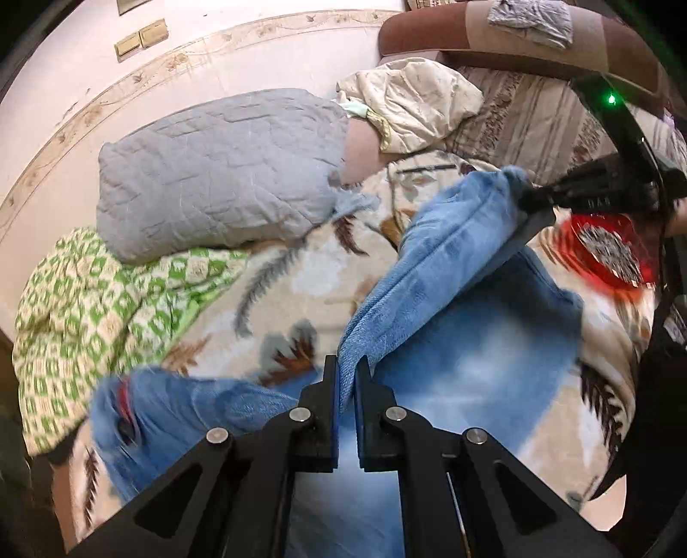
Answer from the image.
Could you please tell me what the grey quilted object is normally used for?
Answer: It is normally used for resting your head on while sleeping or lying down.
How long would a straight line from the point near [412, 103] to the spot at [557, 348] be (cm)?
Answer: Approximately 69.5 centimeters.
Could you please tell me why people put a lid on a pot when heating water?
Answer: A lid keeps the heat in, so the water boils faster.
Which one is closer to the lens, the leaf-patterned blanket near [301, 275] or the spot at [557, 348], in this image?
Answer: The spot at [557, 348].
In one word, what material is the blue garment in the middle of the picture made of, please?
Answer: Denim
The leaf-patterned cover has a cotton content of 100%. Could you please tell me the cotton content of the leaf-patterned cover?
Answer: The leaf-patterned cover has a cotton content of 100%.
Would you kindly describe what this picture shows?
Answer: Two black grippers are handling a blue denim garment over a leaf-patterned cover, with pillows and crumpled fabrics around it.
